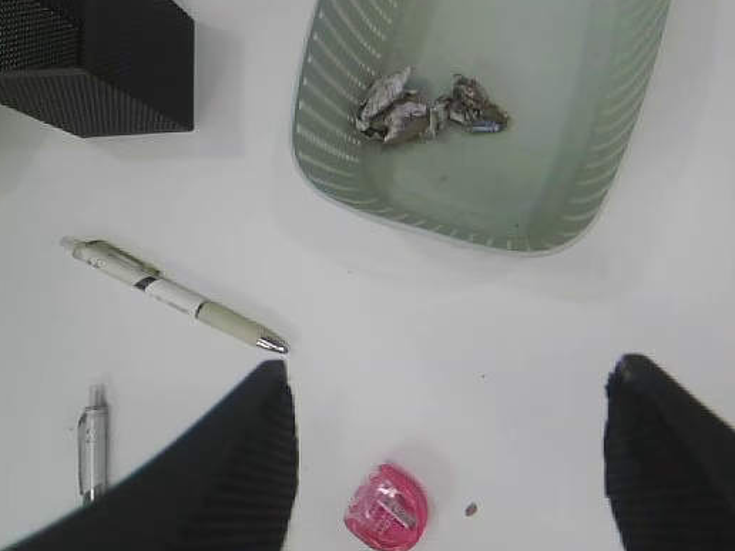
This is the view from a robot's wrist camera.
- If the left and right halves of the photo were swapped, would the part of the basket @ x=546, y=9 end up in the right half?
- no
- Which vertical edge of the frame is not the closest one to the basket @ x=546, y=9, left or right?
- left
